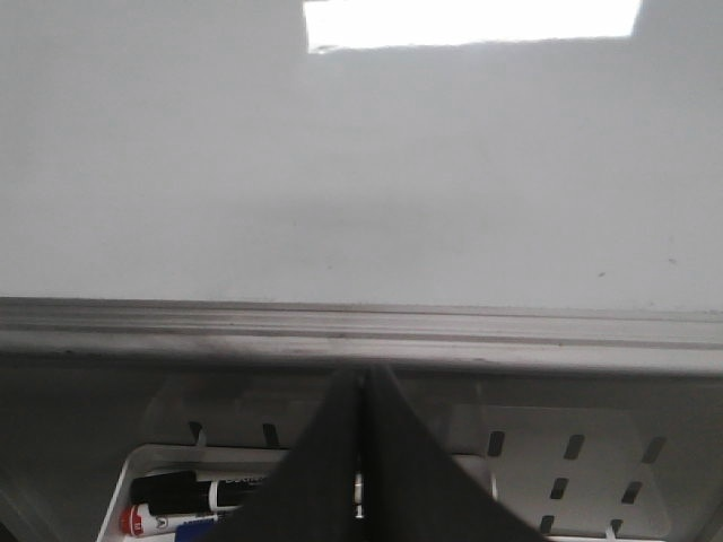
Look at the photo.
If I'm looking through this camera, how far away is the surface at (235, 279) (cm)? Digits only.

19.5

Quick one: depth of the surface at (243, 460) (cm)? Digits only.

30.5

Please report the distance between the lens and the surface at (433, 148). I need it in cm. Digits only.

19.0

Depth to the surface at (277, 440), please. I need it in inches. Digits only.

11.2

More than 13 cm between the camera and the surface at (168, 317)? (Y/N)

Y

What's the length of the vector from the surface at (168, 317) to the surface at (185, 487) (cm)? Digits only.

15.7

